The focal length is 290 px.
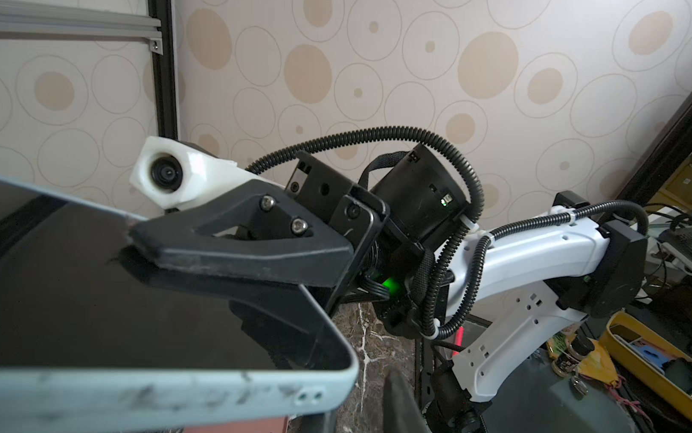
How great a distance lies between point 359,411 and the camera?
73mm

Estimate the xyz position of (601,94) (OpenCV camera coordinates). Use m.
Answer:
(0.469, -0.209, 0.504)

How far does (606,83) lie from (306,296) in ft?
2.189

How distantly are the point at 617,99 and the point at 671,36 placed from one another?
10.1 centimetres

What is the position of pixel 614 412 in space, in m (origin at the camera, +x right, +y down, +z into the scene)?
(0.627, 0.429, 0.628)

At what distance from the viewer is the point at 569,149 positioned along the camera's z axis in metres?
0.555

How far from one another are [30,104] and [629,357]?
1574 millimetres

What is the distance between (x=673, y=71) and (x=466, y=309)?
0.586m

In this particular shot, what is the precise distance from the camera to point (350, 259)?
138 millimetres

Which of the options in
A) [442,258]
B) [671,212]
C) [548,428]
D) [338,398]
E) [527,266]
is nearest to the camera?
[338,398]

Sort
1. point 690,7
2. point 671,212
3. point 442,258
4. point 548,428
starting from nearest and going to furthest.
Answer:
point 442,258
point 690,7
point 671,212
point 548,428

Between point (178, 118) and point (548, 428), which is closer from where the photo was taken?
point (548, 428)

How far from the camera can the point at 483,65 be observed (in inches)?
20.88

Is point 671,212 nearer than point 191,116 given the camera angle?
Yes

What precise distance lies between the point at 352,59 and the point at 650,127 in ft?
1.886

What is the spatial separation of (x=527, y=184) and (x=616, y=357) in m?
0.770

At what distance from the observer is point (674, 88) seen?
47.6cm

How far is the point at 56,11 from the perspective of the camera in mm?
445

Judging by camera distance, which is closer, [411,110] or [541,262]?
[541,262]

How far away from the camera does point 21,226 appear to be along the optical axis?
0.070 metres

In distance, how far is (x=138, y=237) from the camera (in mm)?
84

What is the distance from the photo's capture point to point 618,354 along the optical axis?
887 mm

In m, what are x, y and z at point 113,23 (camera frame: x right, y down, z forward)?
(-0.401, -0.313, 0.523)
